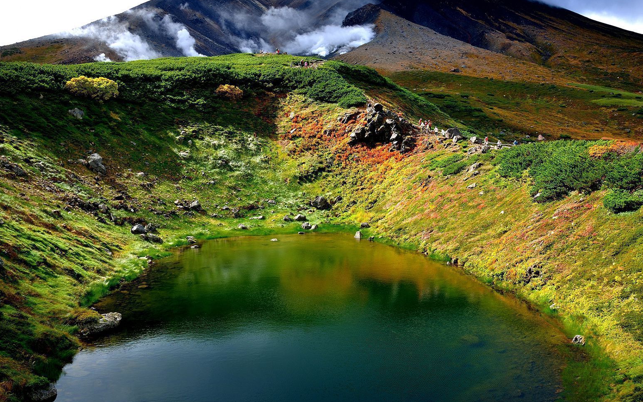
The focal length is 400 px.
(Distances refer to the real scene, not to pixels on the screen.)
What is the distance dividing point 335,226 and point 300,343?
1327 inches

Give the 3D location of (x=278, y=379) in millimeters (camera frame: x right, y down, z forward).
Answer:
(-2145, 9002, 20386)

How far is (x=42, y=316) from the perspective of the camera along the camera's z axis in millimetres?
23703

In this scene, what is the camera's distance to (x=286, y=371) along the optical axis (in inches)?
834

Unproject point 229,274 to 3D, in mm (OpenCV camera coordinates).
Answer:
(-8374, 6730, 37116)

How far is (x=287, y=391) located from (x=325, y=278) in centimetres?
1715

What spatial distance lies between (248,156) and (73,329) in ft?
164

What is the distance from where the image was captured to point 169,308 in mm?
29365

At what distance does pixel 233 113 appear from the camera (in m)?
80.2

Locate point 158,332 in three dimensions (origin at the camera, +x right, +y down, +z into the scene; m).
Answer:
(-10.17, 8.26, 25.55)

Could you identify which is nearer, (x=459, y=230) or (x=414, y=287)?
(x=414, y=287)

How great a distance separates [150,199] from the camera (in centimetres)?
5385

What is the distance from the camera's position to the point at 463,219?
144 ft

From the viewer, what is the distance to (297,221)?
58.6 m

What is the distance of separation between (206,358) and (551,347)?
19916mm

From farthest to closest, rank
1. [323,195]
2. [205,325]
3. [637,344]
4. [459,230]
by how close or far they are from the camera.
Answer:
[323,195]
[459,230]
[205,325]
[637,344]

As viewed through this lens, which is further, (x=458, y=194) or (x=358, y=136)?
(x=358, y=136)

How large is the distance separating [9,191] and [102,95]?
1460 inches

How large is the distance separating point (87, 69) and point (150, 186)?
3586cm

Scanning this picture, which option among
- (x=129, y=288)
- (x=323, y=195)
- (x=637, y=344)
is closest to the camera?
(x=637, y=344)

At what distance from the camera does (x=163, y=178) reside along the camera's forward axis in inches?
2360

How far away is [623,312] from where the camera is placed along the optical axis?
23.6 meters
